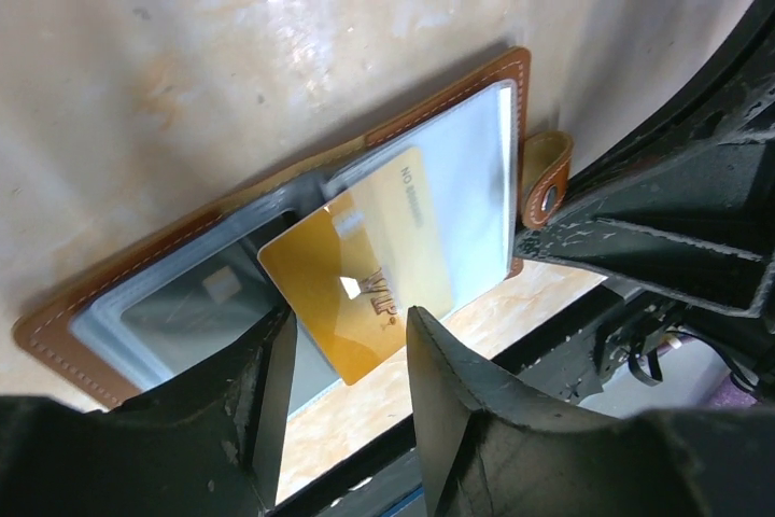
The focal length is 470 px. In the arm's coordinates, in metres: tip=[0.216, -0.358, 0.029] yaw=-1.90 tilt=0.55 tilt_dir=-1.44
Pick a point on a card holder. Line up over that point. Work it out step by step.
Card holder: at (52, 329)
Going straight down, the gripper lands at: (339, 310)
Offset right in the picture ≈ -0.078 m
Offset up in the picture ≈ 0.019 m, ignoring height (the point only appears below the landing spot because of the viewpoint)
Picture right, in the arm's axes = (cos(yaw), sin(yaw)) = (cos(-1.90), sin(-1.90)) = (-0.323, -0.946)
Picture up, in the arm's axes = (-sin(yaw), cos(yaw)) = (0.946, -0.323)
Move = offset right × picture right + offset up × picture up = -0.078 × (-0.323, -0.946) + 0.019 × (0.946, -0.323) = (0.043, 0.068) m
Goal = tip + move = (0.216, -0.358) + (0.043, 0.068) = (0.259, -0.290) m
Length of the move = √(0.043² + 0.068²) = 0.080 m
Lined up before moving (within 0.02 m)? 0.080 ≥ 0.02, so no
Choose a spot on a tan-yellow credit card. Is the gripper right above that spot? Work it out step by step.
Tan-yellow credit card: at (353, 264)
Going straight down, the gripper lands at: (339, 310)
Offset right in the picture ≈ 0.005 m
Offset up in the picture ≈ 0.016 m
Picture right, in the arm's axes = (cos(yaw), sin(yaw)) = (cos(-1.90), sin(-1.90)) = (-0.323, -0.946)
Picture up, in the arm's axes = (-sin(yaw), cos(yaw)) = (0.946, -0.323)
Move = offset right × picture right + offset up × picture up = 0.005 × (-0.323, -0.946) + 0.016 × (0.946, -0.323) = (0.014, -0.010) m
Goal = tip + move = (0.216, -0.358) + (0.014, -0.010) = (0.230, -0.368) m
Length of the move = √(0.014² + (-0.010)²) = 0.017 m
Lined up (within 0.02 m)? 0.017 < 0.02, so yes
